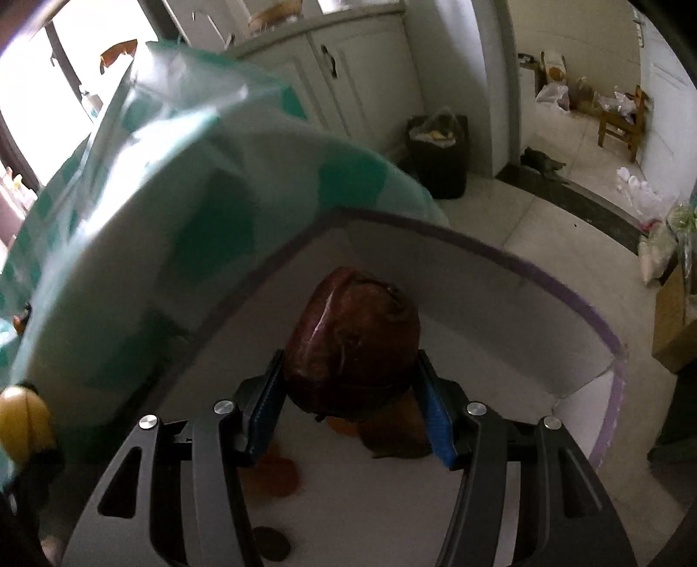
* **range to the dark fruit seen at (x=352, y=347) (centimetres):** 9.7
* **object width the dark fruit seen at (x=352, y=347) (centimetres):** 5.4
